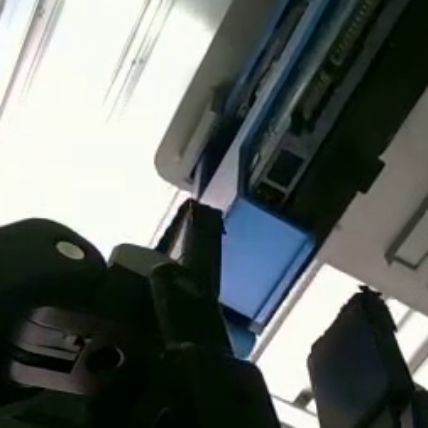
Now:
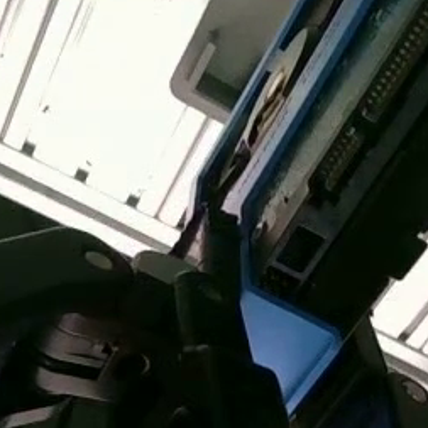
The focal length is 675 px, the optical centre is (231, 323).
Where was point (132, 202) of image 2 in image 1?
hidden
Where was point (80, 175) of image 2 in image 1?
hidden
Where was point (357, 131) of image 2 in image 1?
moved
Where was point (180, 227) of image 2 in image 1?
hidden
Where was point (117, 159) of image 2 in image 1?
hidden
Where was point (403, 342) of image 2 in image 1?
out of view
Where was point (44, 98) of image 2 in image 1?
out of view
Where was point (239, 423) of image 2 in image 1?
on the gripper
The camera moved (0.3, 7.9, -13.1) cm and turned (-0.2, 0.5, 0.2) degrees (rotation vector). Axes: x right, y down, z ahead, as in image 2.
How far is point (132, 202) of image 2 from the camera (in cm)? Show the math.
Match in image 1: hidden, so can't triangulate
Depth ≈ 48.5 cm
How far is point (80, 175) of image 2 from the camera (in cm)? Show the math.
Match in image 1: hidden, so can't triangulate
Depth ≈ 47.5 cm
